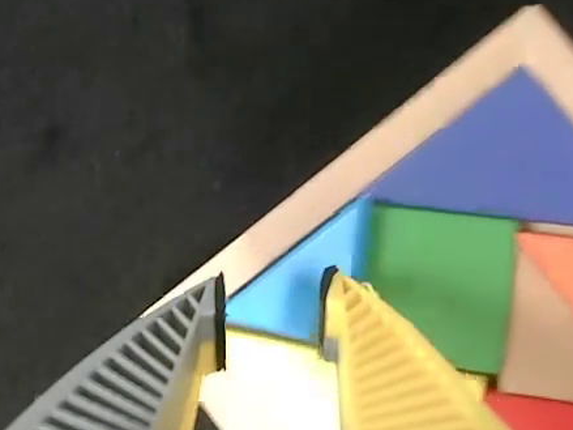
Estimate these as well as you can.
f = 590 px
Input: Estimate the distance from the camera to the tan triangle at <548, 337>. Give it in millimeters. No need to be exact.
Output: Approx. 136 millimetres.
Input: Estimate depth: the surface at <236, 103>. Give it in millimeters. No need to be exact.
Output: Approx. 152 millimetres.
Input: i need the depth for the surface at <232, 296>
Give it in millimeters. No need to be exact.
Output: Approx. 146 millimetres.
